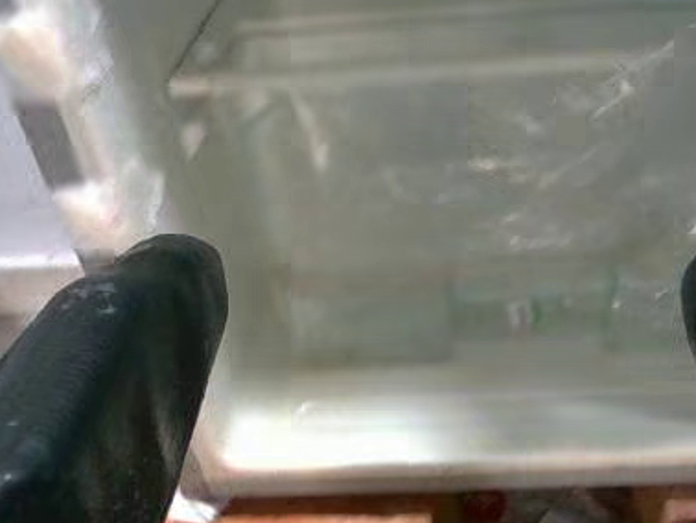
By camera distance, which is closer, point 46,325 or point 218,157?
point 46,325

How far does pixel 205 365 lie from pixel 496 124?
33.6 cm

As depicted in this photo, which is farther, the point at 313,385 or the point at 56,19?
the point at 313,385

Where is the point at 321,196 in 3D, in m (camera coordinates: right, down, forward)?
(-0.015, -0.039, 0.453)

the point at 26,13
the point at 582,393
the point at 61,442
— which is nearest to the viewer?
the point at 61,442

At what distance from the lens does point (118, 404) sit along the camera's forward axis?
7.0 cm

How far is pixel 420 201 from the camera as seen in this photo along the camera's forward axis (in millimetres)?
447

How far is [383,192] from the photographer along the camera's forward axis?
0.446 meters

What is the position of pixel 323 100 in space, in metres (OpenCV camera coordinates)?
(-0.013, -0.088, 0.409)

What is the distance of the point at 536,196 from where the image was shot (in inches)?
17.11

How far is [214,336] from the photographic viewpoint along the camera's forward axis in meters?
0.101

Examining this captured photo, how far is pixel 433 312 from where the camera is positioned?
499mm

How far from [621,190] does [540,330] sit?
11.9cm

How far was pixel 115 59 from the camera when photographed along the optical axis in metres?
0.339

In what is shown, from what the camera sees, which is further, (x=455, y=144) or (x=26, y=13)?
(x=455, y=144)

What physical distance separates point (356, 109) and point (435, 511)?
0.858ft

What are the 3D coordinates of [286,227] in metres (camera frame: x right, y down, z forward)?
(-0.037, -0.021, 0.471)

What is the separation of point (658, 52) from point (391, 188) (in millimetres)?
165

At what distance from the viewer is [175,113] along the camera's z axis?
1.323 feet

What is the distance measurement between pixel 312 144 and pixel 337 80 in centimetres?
4.5

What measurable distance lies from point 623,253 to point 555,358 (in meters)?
0.090

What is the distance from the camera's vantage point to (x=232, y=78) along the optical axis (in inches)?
15.89

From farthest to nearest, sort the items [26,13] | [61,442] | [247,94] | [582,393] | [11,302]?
[11,302] > [582,393] > [247,94] > [26,13] > [61,442]
